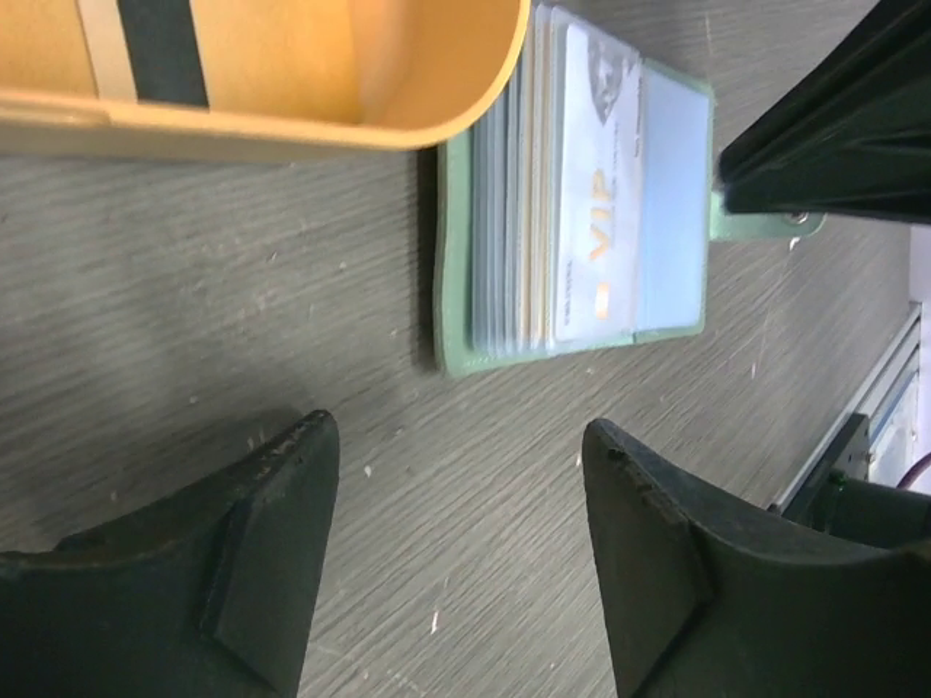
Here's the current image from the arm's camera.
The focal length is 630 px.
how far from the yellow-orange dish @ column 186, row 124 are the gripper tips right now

roughly 89 mm

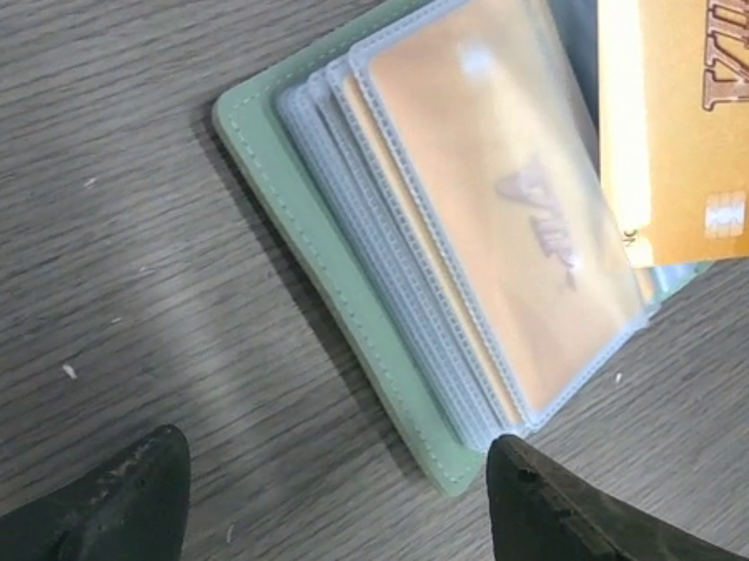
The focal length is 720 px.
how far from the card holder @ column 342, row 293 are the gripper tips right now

roughly 33 mm

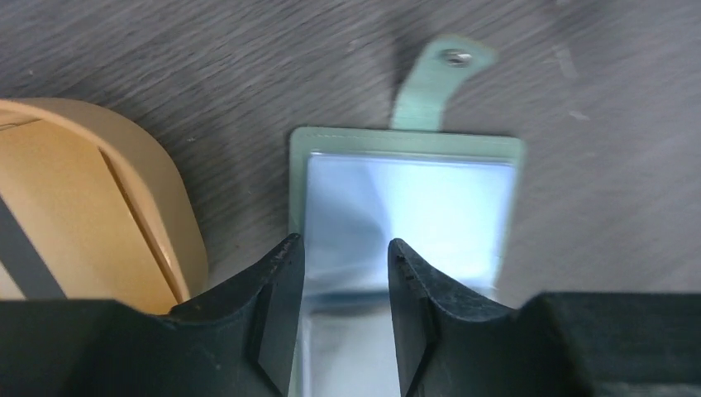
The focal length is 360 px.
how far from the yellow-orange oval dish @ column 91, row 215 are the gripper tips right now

roughly 97 mm

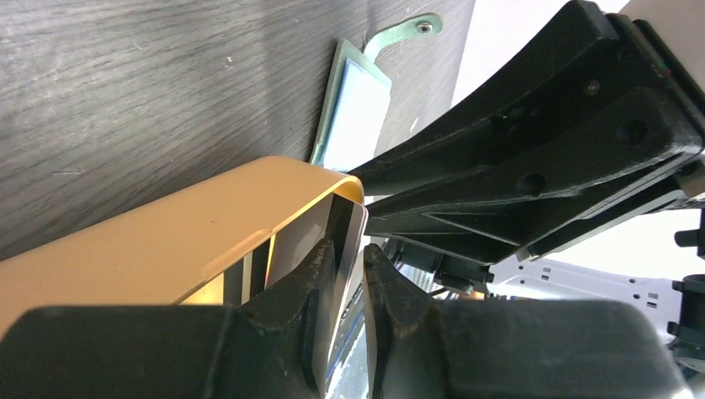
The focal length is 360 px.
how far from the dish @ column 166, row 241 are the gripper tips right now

roughly 79 mm

